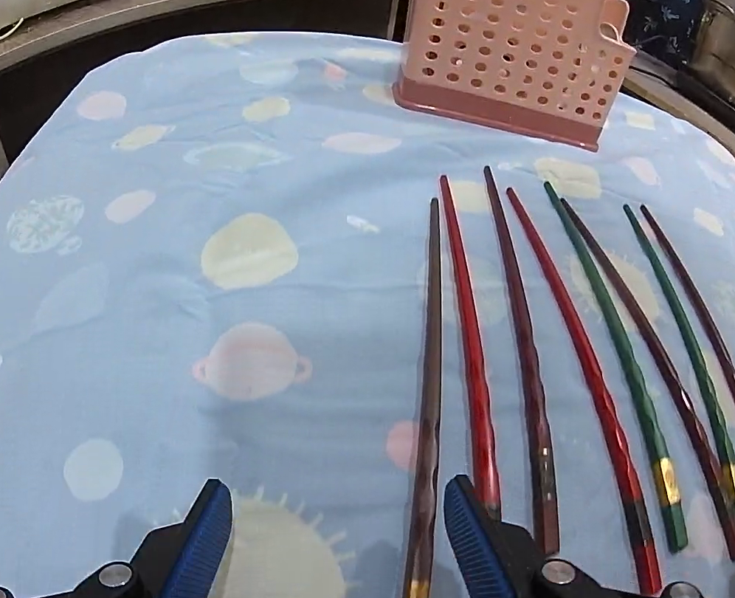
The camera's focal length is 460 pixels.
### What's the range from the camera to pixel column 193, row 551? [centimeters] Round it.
8 centimeters

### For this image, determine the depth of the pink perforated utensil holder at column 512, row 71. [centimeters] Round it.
31 centimeters

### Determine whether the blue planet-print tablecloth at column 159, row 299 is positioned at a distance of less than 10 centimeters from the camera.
No

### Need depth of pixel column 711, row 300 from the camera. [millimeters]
243 millimeters

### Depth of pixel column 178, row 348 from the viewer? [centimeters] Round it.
17 centimeters

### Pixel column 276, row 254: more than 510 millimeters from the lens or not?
No

